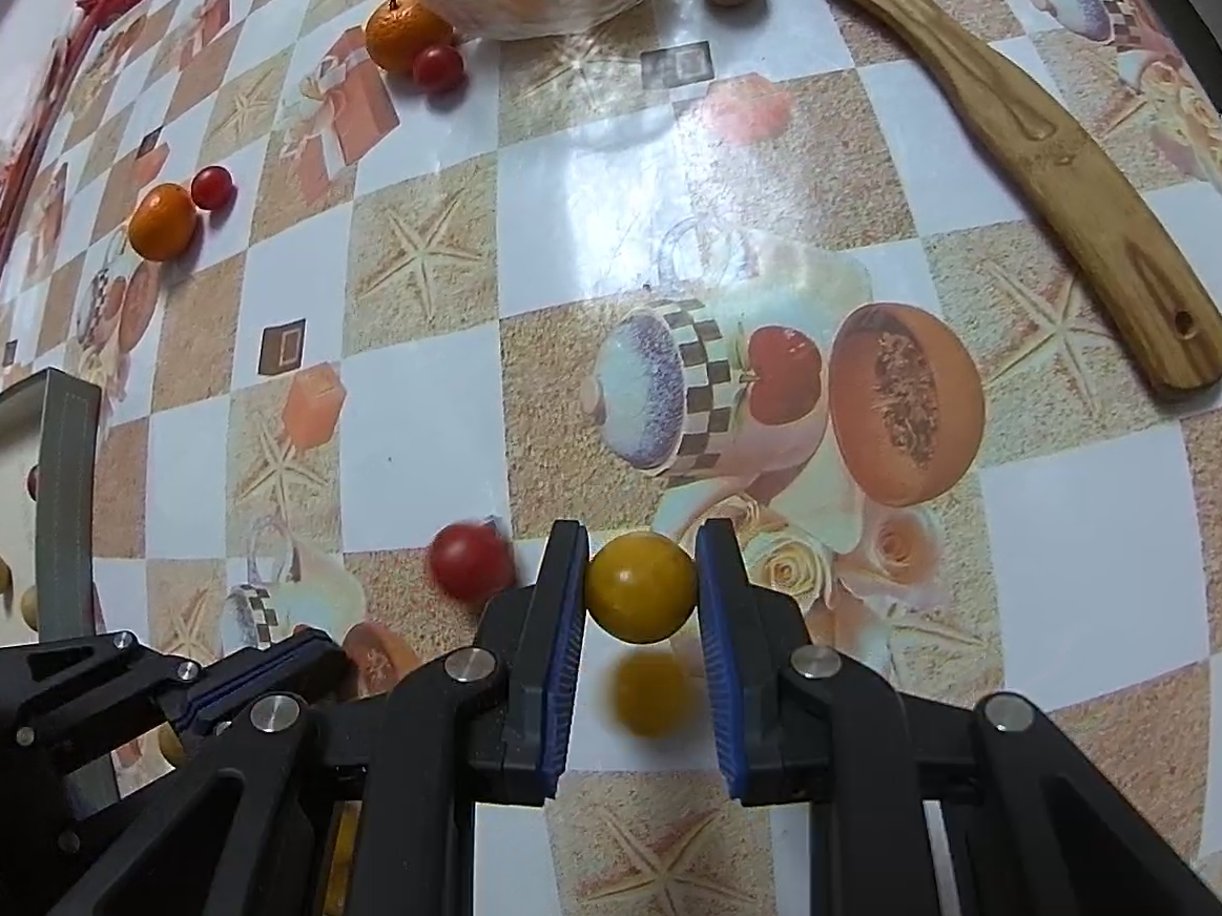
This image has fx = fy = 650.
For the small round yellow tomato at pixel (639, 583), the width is 20 millimeters.
